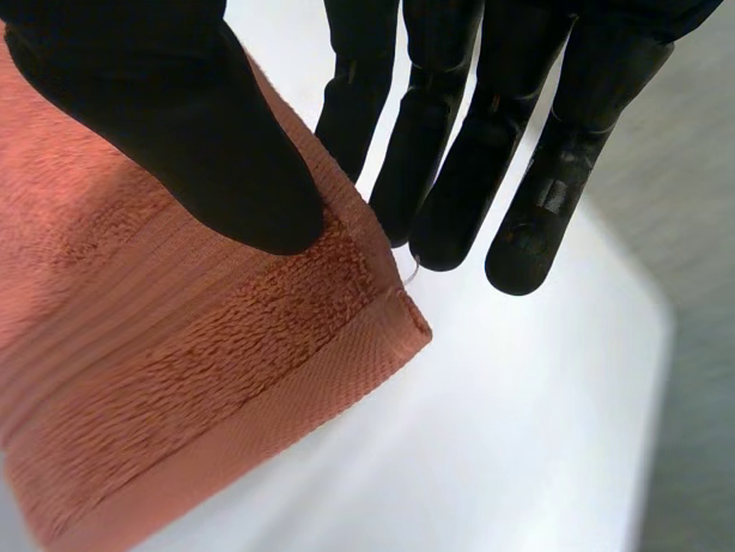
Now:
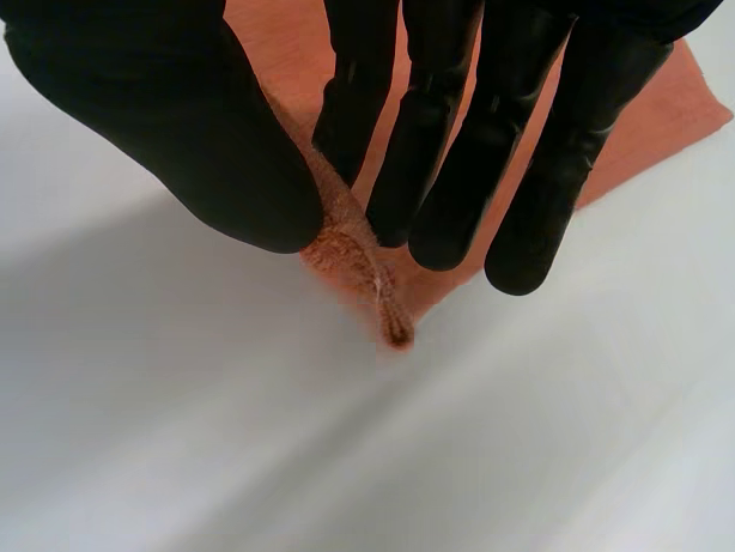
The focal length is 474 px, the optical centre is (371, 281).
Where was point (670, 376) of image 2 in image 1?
[452, 539]
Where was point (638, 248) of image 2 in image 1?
[397, 418]
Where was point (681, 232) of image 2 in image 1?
[437, 390]
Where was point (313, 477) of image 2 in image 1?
out of view
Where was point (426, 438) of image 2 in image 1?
out of view
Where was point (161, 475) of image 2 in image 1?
out of view
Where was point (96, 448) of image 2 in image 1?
out of view
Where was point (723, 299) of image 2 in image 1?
[488, 441]
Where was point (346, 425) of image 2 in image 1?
out of view
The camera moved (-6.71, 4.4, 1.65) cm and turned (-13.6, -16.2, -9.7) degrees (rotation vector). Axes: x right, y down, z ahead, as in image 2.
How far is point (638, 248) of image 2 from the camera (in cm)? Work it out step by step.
In image 1: (397, 418)
Lens distortion: small
With the camera's turn undone = (397, 418) rotated by (13.6, 16.2, 9.7) degrees = (518, 319)
Disparity in x = 518 - 638 = -120 px
Pixels from centre = 518 - 371 = 147 px
Depth = (focal length × move right - pixels from centre × move ahead) / disparity = (474 × (-6.71) - 147 × 1.65) / (-120) = (-3180.54 - 242.55) / (-120) = -3423.09 / (-120) = 28.5 cm
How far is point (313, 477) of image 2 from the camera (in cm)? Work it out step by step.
In image 1: out of view, so can't triangulate
Estimated depth ≈ 20.8 cm
